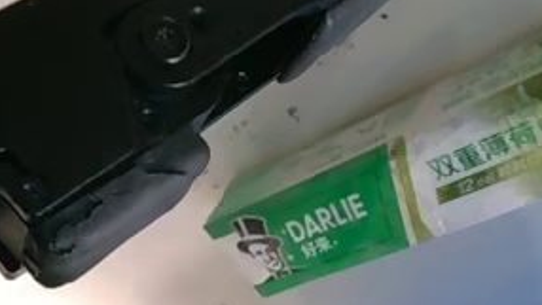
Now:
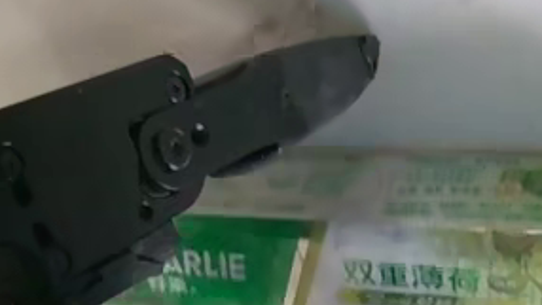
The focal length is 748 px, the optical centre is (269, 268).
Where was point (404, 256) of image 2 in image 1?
[468, 137]
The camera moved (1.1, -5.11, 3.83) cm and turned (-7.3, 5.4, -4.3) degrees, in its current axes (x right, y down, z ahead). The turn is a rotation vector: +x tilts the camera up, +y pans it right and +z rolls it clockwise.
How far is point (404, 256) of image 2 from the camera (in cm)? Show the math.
Same point in image 1: (468, 137)
Lens distortion: small
With the camera's turn undone = (468, 137) rotated by (7.3, -5.4, 4.3) degrees = (412, 53)
Parallax in y = 53 - 256 = -203 px
Pixels from centre = 53 - 268 = -215 px
Depth = (focal length · move down - pixels from centre · move ahead) / parallax = (748 · (-5.11) - (-215) · 3.83) / (-203) = (-3822.28 - (-823.45)) / (-203) = -2998.83 / (-203) = 14.8 cm
